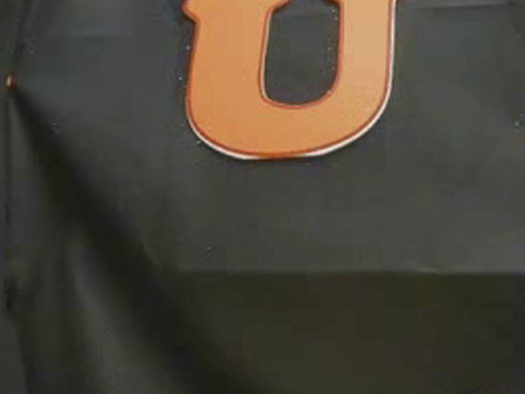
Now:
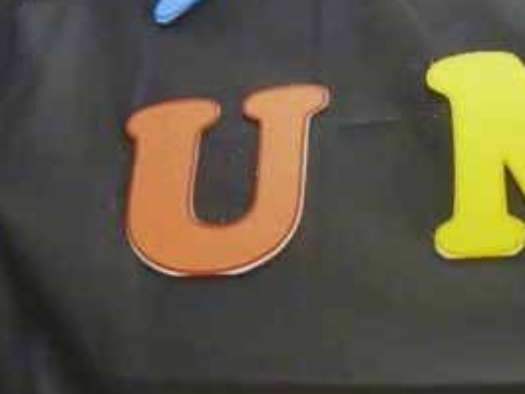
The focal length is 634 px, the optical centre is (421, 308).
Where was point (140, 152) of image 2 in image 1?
[201, 32]
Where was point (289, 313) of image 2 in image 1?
[378, 200]
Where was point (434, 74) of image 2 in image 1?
out of view
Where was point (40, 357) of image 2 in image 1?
[80, 258]
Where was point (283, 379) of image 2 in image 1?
[371, 271]
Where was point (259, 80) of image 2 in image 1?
out of view
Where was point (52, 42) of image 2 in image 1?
out of view
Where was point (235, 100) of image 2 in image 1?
out of view
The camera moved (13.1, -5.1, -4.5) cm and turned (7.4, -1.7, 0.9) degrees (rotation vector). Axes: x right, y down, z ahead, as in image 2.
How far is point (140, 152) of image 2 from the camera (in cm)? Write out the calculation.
Match in image 1: (201, 32)
Lens distortion: too large to triangulate
Estimated depth ~ 82.7 cm
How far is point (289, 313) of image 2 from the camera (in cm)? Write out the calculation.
Match in image 1: (378, 200)
Lens distortion: too large to triangulate
Estimated depth ~ 75.9 cm
